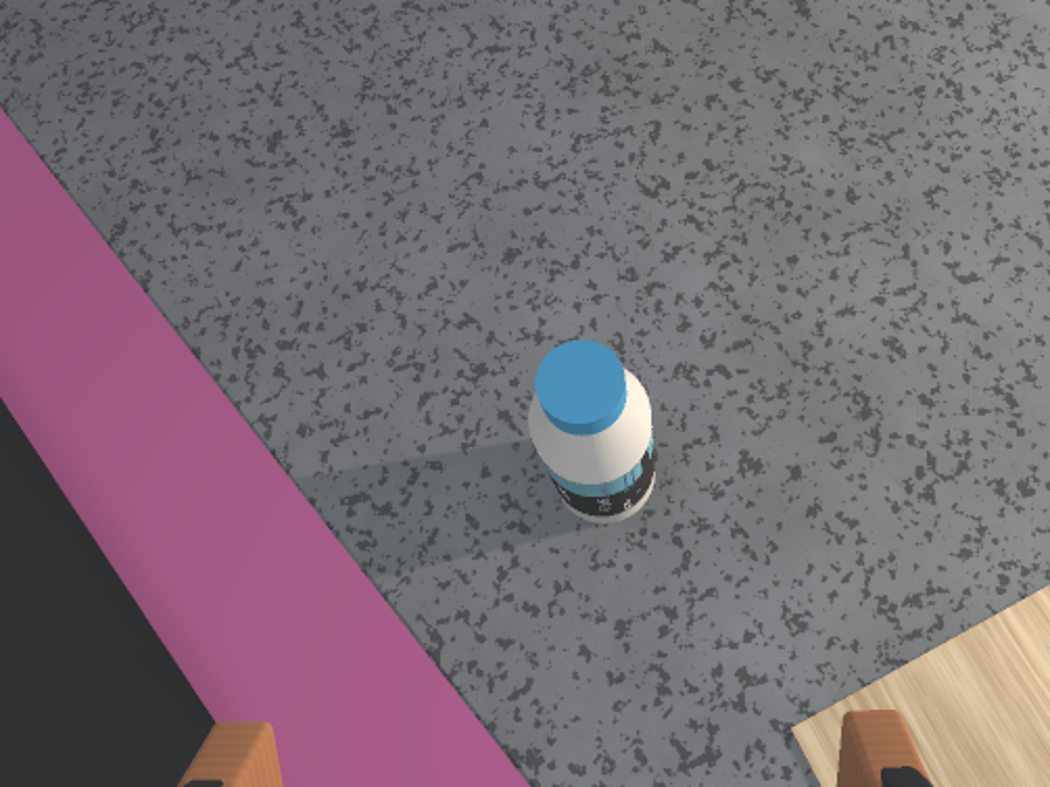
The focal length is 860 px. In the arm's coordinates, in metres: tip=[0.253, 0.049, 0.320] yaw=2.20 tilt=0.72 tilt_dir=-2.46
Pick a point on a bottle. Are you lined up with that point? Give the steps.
Bottle: pixel (593, 431)
Going straight down, the gripper lands at: (625, 731)
Error right in the picture ≈ -0.004 m
Error up in the picture ≈ 0.095 m
Picture right, in the arm's axes = (cos(yaw), sin(yaw)) = (cos(2.20), sin(2.20)) = (-0.589, 0.808)
Picture up, in the arm's axes = (-sin(yaw), cos(yaw)) = (-0.808, -0.589)
Move = error right * picture right + error up * picture up = -0.004 * (-0.589, 0.808) + 0.095 * (-0.808, -0.589) = (-0.074, -0.059) m
Goal = tip + move = (0.253, 0.049) + (-0.074, -0.059) = (0.179, -0.010) m
Distance to move = sqrt((-0.074)^2 + (-0.059)^2) = 0.095 m
Lined up (within 0.02 m)? 0.095 >= 0.02, so no
